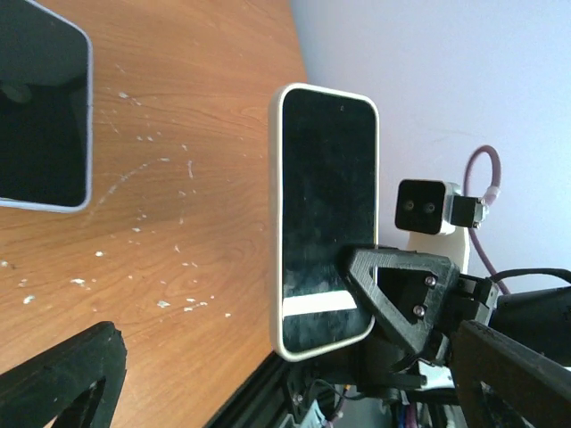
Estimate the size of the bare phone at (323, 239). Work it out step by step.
Actual size ≈ 14.6 cm
Opposite edges: (323, 87), (323, 352)
Apparent size = 352 - 87 = 265 px
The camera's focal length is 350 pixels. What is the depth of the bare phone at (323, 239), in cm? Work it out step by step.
Distance = focal length × actual size / apparent size = 350 × 14.6 / 265 = 19.3 cm
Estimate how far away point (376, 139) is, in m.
0.210
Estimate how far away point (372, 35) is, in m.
0.705
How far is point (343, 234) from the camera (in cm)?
20.0
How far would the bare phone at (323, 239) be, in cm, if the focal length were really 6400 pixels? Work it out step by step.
Distance = focal length × actual size / apparent size = 6400 × 14.6 / 265 = 352.6 cm
